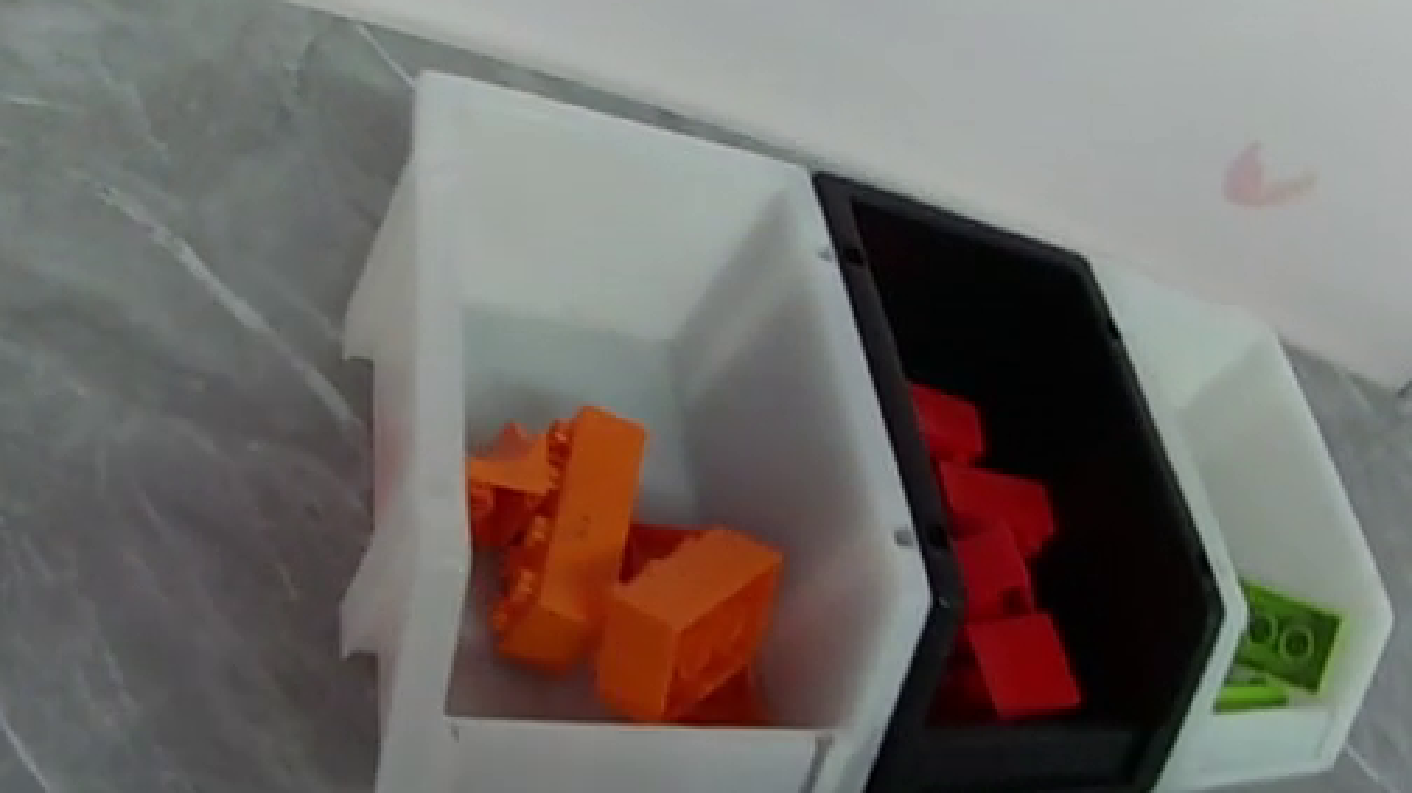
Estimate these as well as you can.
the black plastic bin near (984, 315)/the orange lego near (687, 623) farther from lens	The black plastic bin
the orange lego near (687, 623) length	5.7 centimetres
